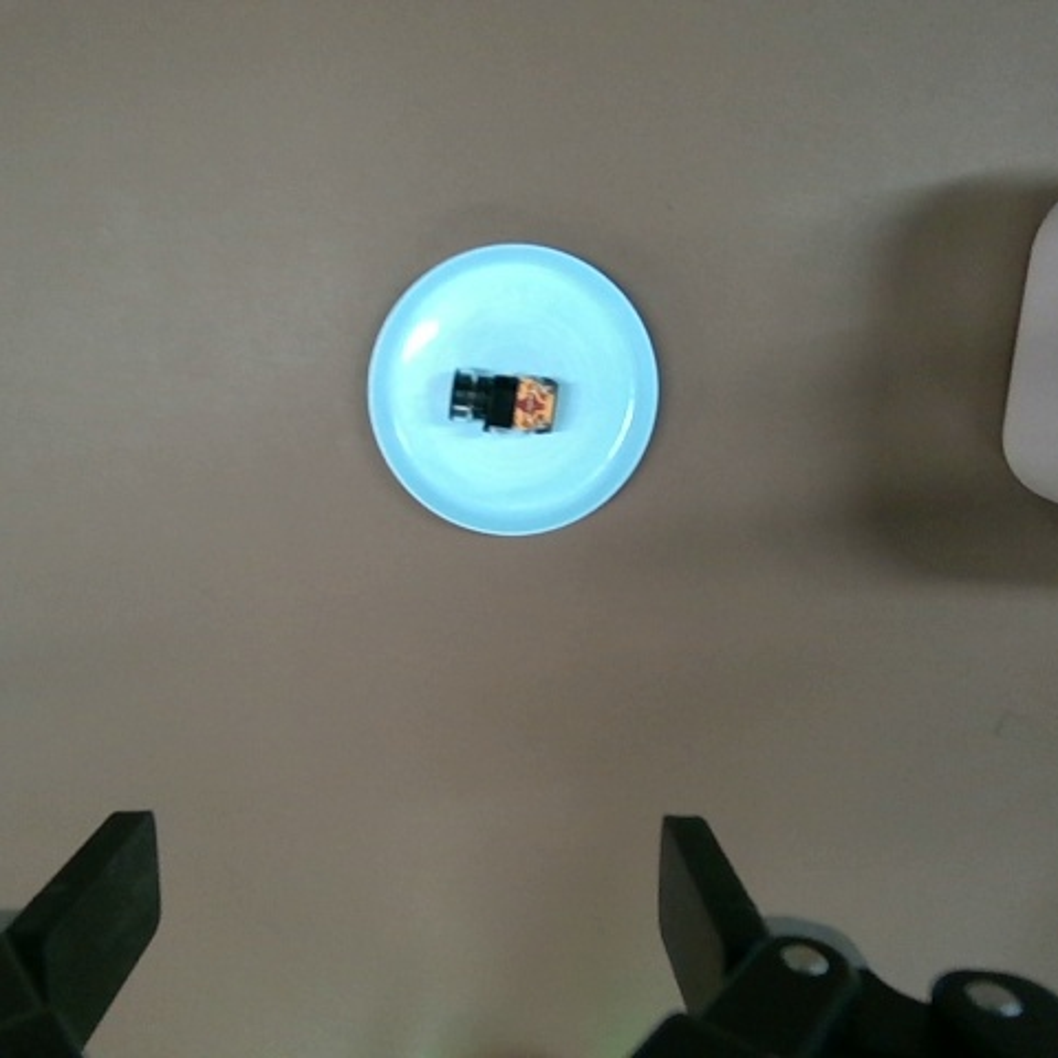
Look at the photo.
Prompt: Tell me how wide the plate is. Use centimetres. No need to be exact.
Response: 19 centimetres

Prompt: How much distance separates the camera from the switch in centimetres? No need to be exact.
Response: 54 centimetres

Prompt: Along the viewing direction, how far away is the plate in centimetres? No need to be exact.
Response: 58 centimetres

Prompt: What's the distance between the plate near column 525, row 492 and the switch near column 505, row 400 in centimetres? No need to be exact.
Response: 7 centimetres

